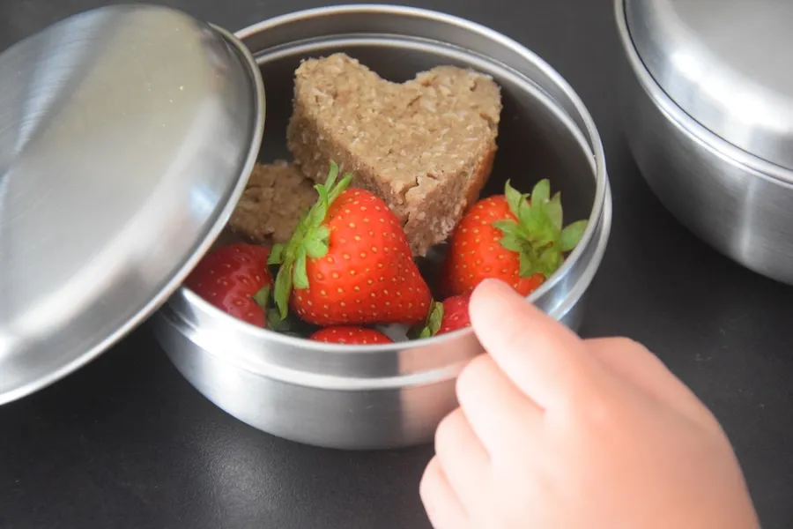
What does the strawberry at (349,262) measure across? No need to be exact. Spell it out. four centimetres
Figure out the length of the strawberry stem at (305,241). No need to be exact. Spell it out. four centimetres
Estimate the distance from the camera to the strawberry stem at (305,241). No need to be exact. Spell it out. thirty-two centimetres
